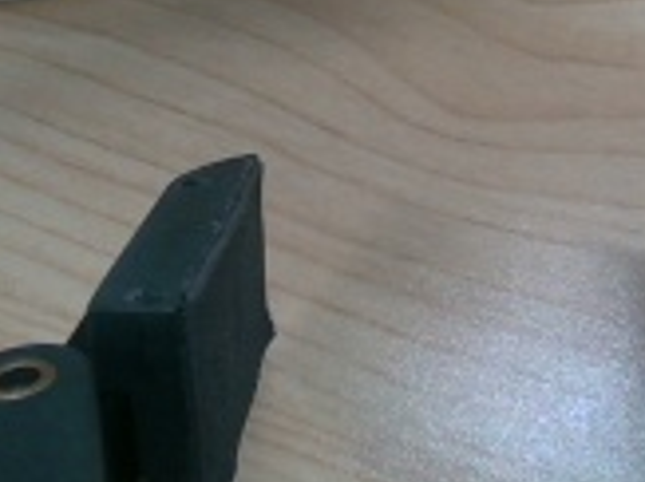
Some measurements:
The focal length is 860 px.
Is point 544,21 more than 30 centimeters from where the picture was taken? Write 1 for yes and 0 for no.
0
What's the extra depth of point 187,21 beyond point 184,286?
7.3 centimeters
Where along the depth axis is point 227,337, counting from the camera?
8.4 centimeters
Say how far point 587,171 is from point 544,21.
2.9 centimeters
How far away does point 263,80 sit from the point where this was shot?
13.9 centimeters
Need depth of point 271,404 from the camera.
11.3 centimeters
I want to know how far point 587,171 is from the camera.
12.1 centimeters
